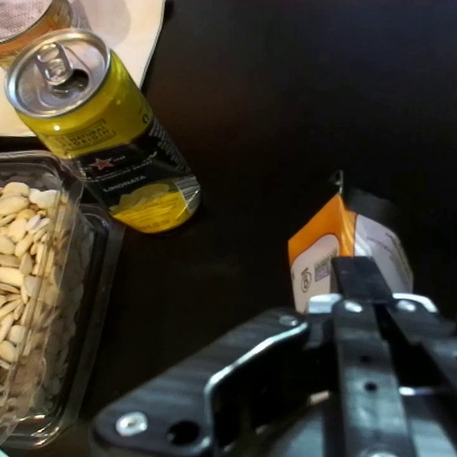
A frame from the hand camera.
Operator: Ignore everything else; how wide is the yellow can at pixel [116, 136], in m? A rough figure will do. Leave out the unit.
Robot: 0.05
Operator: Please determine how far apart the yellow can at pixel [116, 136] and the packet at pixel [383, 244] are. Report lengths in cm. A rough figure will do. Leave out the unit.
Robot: 15
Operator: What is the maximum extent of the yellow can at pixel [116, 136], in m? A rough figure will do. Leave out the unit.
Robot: 0.15
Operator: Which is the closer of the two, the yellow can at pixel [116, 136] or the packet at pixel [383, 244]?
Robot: packet
